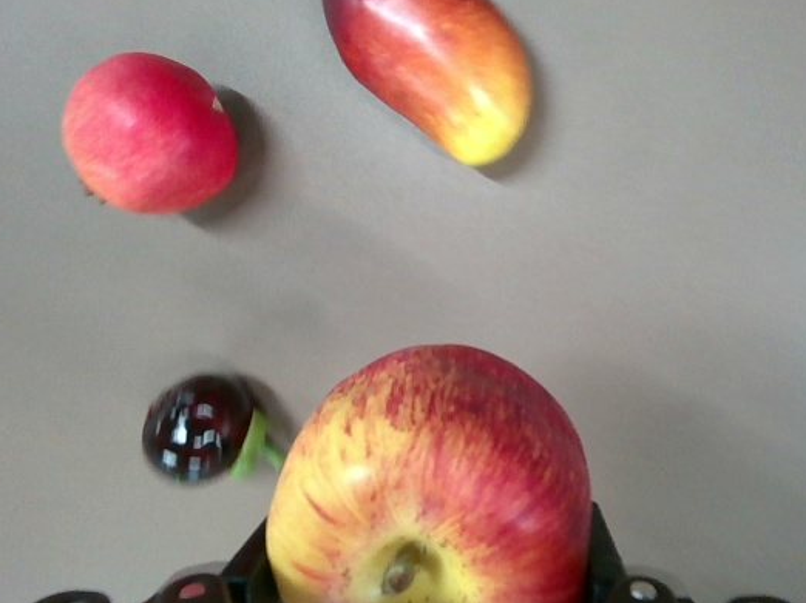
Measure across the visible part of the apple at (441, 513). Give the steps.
True span ≈ 6.8 cm
Edge pixels: (269, 513), (590, 513)
Apparent span = 590 - 269 = 321 px
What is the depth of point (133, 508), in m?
0.391
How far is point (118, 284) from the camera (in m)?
0.370
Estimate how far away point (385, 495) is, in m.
0.115
